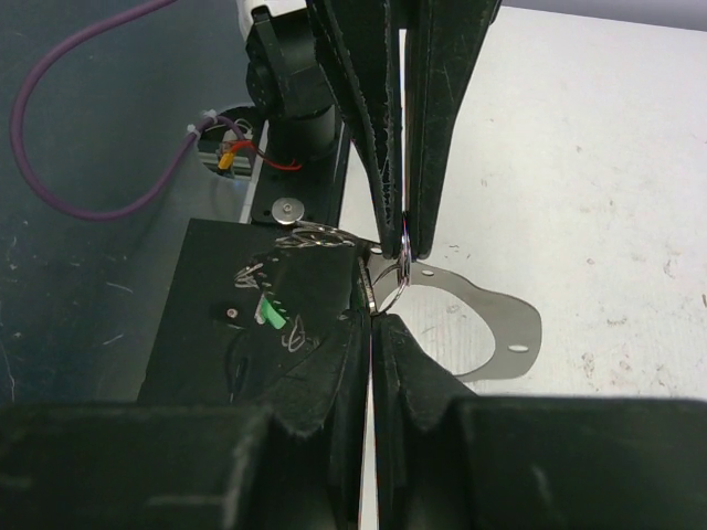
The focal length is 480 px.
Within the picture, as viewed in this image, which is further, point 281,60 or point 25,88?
point 25,88

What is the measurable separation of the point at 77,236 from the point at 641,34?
688 millimetres

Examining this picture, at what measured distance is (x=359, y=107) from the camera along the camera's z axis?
121 millimetres

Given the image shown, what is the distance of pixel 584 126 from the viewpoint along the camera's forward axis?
1.692 feet

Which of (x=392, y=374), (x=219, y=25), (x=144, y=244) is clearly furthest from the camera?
(x=219, y=25)

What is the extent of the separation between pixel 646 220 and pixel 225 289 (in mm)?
410

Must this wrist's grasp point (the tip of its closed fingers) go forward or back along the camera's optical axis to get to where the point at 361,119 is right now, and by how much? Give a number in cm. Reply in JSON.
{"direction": "back", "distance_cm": 2.7}

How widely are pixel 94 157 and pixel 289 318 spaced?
10.18 inches

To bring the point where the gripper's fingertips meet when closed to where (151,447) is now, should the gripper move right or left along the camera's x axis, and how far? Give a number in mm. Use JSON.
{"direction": "left", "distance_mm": 19}

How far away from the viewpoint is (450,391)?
86 millimetres

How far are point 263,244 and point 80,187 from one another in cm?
18.6

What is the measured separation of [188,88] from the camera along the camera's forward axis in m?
0.518

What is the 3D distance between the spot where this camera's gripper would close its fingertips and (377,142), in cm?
5.6

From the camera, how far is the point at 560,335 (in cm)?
40.7

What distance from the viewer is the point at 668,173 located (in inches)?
19.29

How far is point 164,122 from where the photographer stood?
19.54 inches

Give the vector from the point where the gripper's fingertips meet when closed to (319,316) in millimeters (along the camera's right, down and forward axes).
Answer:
(-33, 24, 251)

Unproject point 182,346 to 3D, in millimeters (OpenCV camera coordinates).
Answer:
(-136, 65, 391)

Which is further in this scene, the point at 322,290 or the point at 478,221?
the point at 478,221

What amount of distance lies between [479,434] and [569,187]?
1.637 ft

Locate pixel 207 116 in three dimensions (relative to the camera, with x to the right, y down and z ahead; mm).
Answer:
(-148, -151, 496)

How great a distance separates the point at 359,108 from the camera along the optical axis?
121 mm

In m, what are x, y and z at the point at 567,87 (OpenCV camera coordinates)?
(0.249, -0.206, 0.542)

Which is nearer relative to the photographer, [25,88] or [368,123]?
[368,123]

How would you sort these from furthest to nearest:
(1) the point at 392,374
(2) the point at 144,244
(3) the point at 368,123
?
(2) the point at 144,244 > (3) the point at 368,123 > (1) the point at 392,374

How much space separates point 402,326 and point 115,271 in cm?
36.6

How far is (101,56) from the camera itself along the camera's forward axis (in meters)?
0.535
